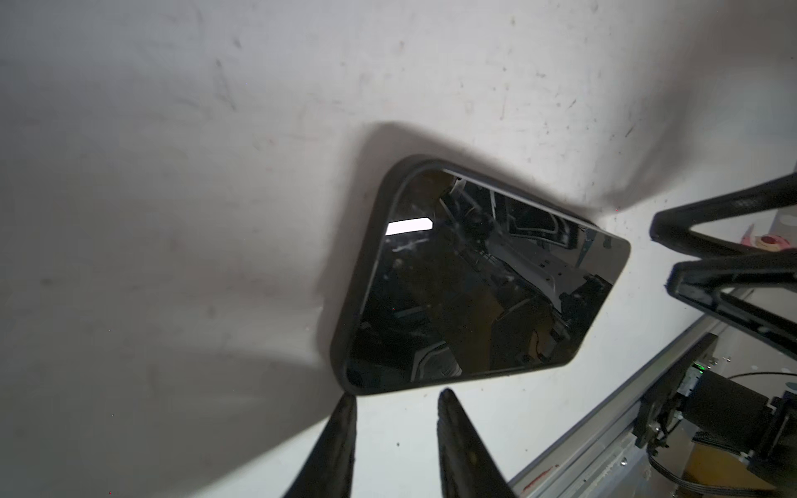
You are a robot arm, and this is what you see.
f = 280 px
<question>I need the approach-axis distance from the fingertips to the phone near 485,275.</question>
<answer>about 29 mm</answer>
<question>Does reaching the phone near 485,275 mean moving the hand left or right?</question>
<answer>right</answer>
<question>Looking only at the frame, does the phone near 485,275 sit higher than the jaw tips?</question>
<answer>yes</answer>
